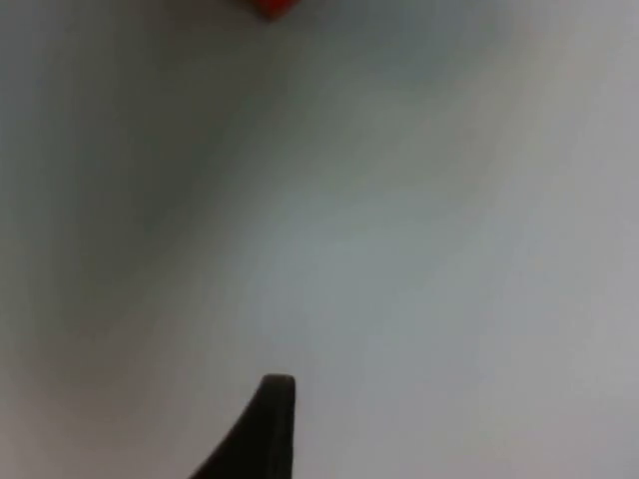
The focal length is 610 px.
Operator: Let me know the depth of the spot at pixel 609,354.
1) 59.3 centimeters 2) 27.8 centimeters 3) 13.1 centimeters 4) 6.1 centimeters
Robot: 2
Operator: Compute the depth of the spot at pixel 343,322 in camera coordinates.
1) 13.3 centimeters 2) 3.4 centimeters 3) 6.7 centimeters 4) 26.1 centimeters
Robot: 4
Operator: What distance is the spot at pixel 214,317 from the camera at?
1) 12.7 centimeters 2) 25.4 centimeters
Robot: 2
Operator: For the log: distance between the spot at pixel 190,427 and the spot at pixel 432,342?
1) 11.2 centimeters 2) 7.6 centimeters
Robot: 1
